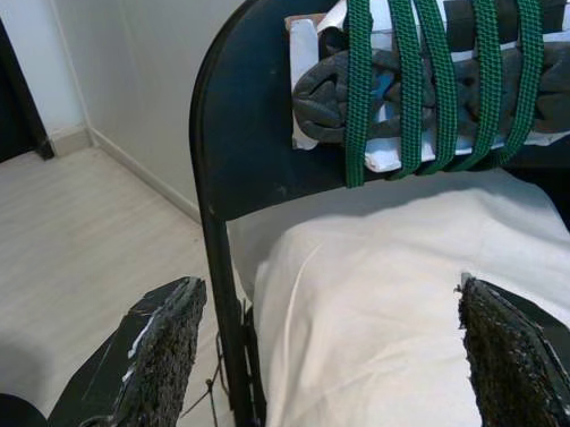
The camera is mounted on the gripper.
The distance from the camera to pixel <431, 156> comes out to 36 cm.
Between pixel <340, 13> and pixel <260, 326>, the one more in the foreground is pixel <340, 13>.
Pixel <328, 426> appears at a camera distance of 28 cm.
The scene depth at pixel <222, 228> is 38 cm.
The z-distance from the camera to pixel <406, 188> is 42 cm.
The range from the camera to pixel <301, 188> is 38 cm.
